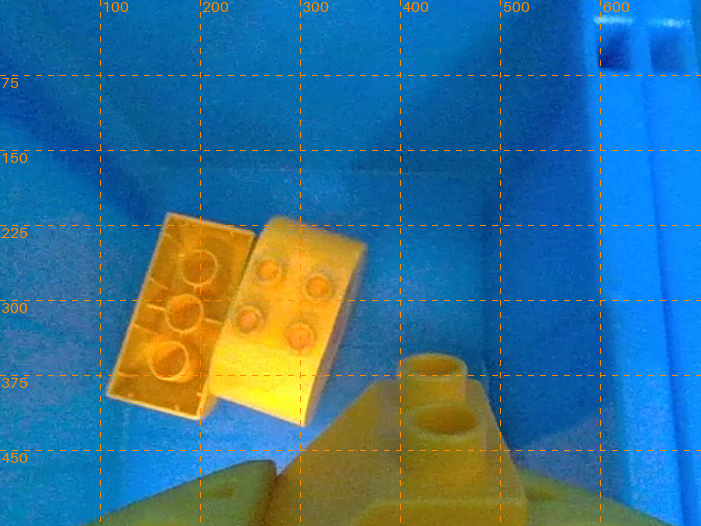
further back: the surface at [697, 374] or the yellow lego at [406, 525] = surface at [697, 374]
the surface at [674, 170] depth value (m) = 0.108
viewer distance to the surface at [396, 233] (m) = 0.220
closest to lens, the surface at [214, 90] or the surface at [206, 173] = surface at [214, 90]
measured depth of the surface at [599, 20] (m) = 0.118
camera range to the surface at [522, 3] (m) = 0.133
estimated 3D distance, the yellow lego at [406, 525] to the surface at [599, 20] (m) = 0.107
